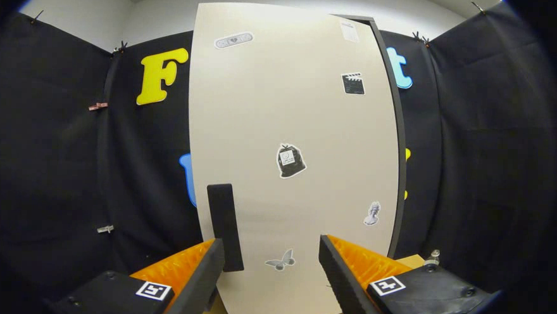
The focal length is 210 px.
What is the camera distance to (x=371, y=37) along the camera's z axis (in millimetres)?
305

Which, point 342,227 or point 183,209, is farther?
point 183,209

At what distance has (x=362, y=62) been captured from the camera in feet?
1.00

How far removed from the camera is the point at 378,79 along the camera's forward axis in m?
0.31

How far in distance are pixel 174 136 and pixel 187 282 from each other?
2.679 ft

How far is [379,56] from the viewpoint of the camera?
12.08 inches

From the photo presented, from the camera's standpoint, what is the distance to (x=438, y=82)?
2.569ft

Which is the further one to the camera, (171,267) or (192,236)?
(192,236)

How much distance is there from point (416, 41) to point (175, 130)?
1.38 meters

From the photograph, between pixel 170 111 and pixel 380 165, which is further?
pixel 170 111

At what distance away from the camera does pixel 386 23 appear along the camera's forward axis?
83.7cm

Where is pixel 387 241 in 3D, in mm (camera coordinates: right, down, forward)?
(202, 179, 317)

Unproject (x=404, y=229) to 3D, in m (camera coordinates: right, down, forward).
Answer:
(0.659, 0.434, 0.879)

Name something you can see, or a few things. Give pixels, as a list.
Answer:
- dark vertical handle (225,226)
- tall pale shoe cabinet (296,125)
- small clear knob (433,257)

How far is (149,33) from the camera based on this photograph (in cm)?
82.1

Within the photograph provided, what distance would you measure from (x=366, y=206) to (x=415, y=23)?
1364mm

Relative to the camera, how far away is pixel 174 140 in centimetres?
78.2

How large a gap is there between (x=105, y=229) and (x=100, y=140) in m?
0.48
